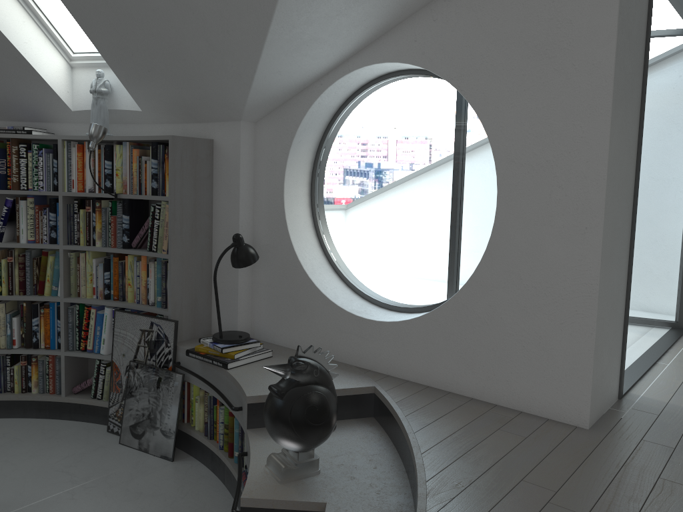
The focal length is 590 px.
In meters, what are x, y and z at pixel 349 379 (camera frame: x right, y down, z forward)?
(0.04, 0.79, 3.30)

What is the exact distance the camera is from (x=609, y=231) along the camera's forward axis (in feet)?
8.90

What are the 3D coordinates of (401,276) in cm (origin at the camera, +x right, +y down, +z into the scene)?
(238, 152, 2357)

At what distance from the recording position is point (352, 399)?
3.17 meters

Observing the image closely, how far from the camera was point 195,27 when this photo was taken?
10.2 ft

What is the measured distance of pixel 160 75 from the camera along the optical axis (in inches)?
147

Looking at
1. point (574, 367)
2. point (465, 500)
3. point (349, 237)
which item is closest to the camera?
point (465, 500)

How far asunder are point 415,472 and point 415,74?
87.2 inches

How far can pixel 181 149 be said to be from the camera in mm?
3835

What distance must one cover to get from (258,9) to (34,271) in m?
2.71

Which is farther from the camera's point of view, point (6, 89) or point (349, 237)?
point (349, 237)

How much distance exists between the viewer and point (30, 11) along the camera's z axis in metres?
3.87

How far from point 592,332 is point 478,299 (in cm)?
57

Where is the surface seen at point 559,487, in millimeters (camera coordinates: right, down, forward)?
(804, 919, 2177)

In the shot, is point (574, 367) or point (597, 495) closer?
point (597, 495)

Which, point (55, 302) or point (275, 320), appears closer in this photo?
point (275, 320)

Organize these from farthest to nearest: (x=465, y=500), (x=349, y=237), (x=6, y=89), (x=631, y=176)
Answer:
(x=349, y=237) → (x=6, y=89) → (x=631, y=176) → (x=465, y=500)

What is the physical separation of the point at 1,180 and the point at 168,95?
54.4 inches

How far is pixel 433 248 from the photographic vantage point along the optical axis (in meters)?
23.3

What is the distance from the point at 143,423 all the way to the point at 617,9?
3.57 metres

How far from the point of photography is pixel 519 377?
2.90 m

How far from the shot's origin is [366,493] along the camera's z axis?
2.43 meters

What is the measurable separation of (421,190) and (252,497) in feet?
70.8
